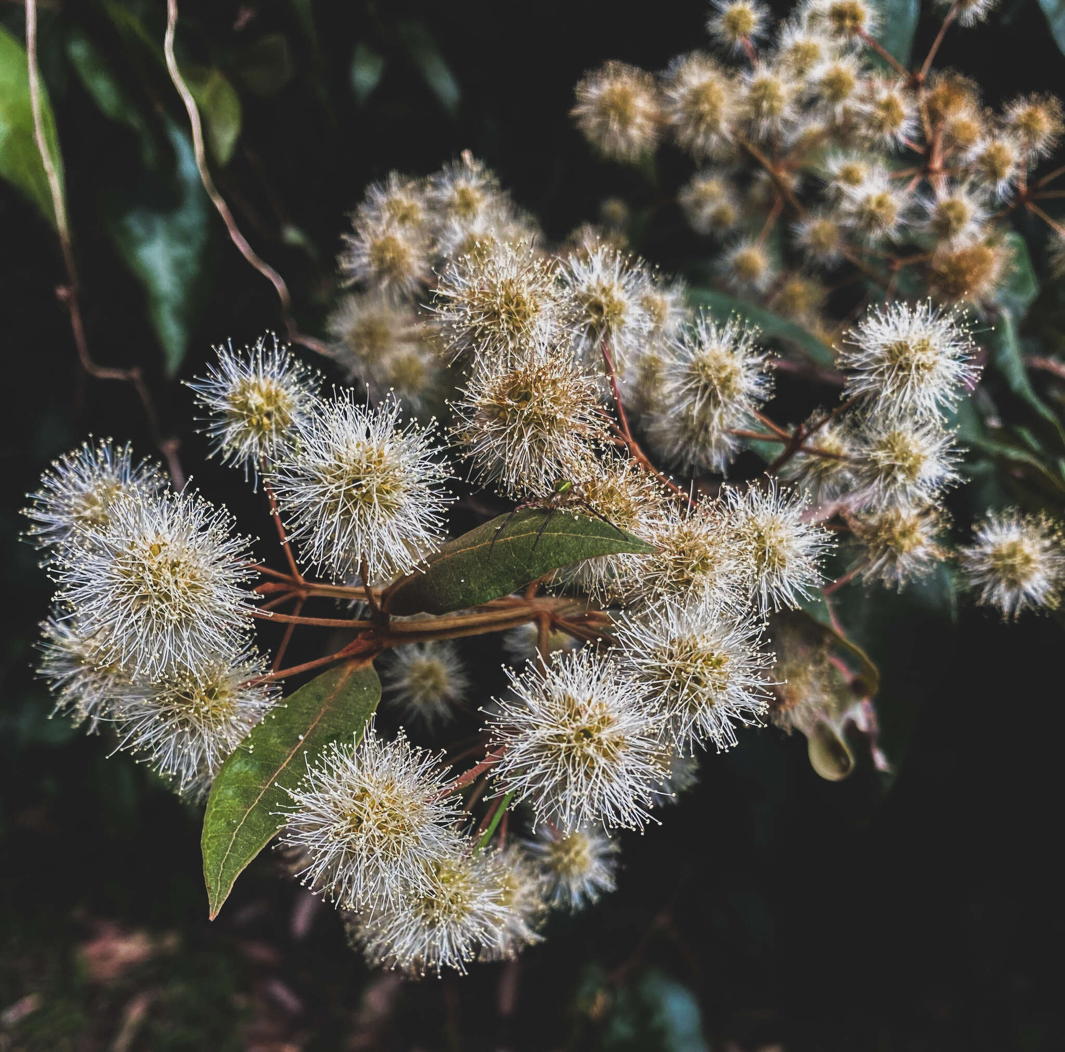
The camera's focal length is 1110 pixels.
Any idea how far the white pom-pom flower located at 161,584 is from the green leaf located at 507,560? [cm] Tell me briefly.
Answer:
Somewhere around 3.4 cm.
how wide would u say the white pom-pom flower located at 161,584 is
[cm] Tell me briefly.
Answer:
Maybe 1.9 cm.
